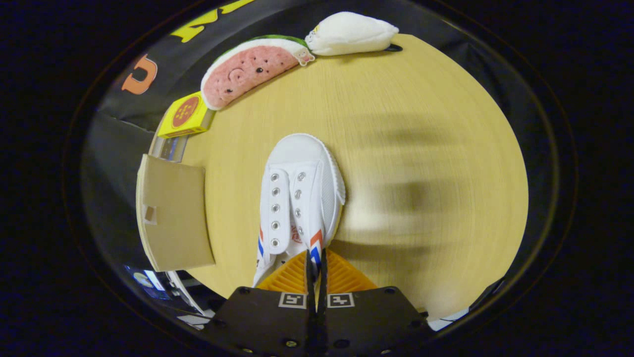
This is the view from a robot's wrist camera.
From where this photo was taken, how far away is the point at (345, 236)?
Roughly 18 centimeters.
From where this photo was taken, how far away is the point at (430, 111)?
Roughly 16 centimeters.
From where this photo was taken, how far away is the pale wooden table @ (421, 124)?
Roughly 17 centimeters.
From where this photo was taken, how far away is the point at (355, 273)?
Roughly 10 centimeters.
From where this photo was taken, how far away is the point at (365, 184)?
Roughly 18 centimeters.
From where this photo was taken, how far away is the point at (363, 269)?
Roughly 16 centimeters.
